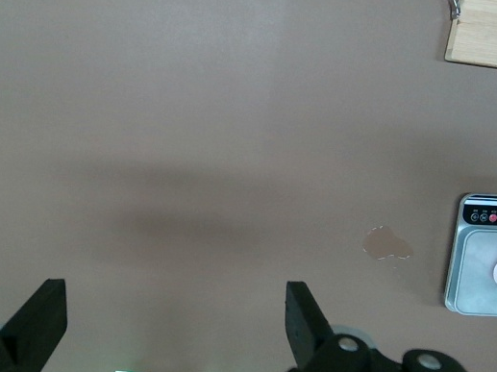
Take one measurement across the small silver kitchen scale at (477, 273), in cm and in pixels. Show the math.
Physical size ≈ 19.4 cm
Opposite edges: (475, 194), (475, 314)
Size in pixels = 314 − 194 = 120 px
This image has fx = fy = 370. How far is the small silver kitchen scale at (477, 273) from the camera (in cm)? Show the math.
Distance = focal length × physical size / size in pixels = 370 × 19.4 / 120 = 59.8 cm
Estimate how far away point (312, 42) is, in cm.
55.5
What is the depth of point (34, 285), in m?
0.627
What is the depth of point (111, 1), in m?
0.545
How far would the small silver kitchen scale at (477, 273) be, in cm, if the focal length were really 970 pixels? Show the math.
Distance = focal length × physical size / size in pixels = 970 × 19.4 / 120 = 156.8 cm
